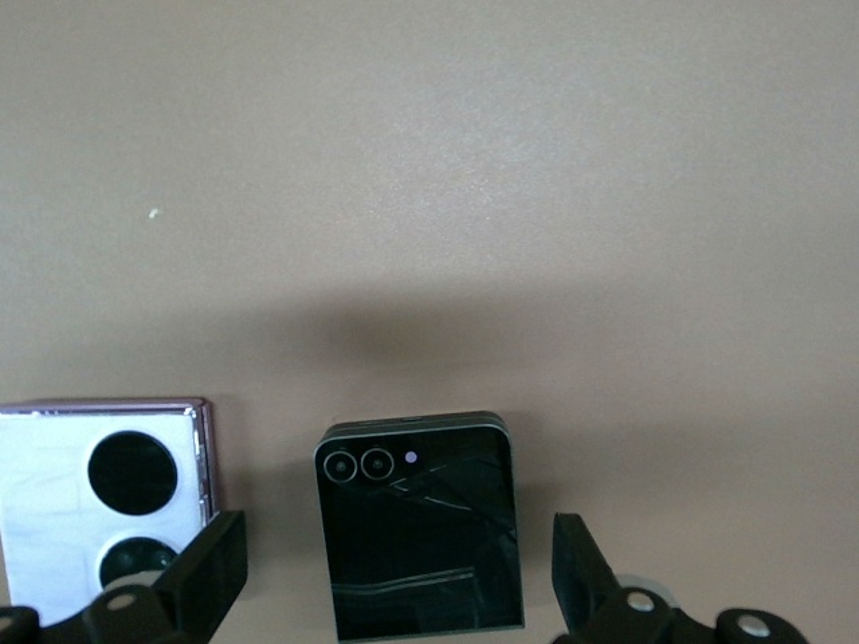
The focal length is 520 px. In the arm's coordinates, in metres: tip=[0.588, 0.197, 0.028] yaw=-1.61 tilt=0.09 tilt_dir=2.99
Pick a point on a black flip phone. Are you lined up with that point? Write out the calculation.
Black flip phone: at (418, 527)
Spot straight below the gripper: (405, 488)
Gap right in the image: about 0.004 m
Gap up in the image: about -0.015 m
Image right, in the arm's axes = (cos(yaw), sin(yaw)) = (cos(-1.61), sin(-1.61)) = (-0.039, -0.999)
Image up, in the arm's axes = (-sin(yaw), cos(yaw)) = (0.999, -0.039)
Move = gap right * image right + gap up * image up = 0.004 * (-0.039, -0.999) + (-0.015) * (0.999, -0.039) = (-0.015, -0.003) m
Target = tip + move = (0.588, 0.197) + (-0.015, -0.003) = (0.573, 0.194) m
Distance to move = sqrt((-0.015)^2 + (-0.003)^2) = 0.015 m
Lined up (within 0.02 m)? 0.015 < 0.02, so yes
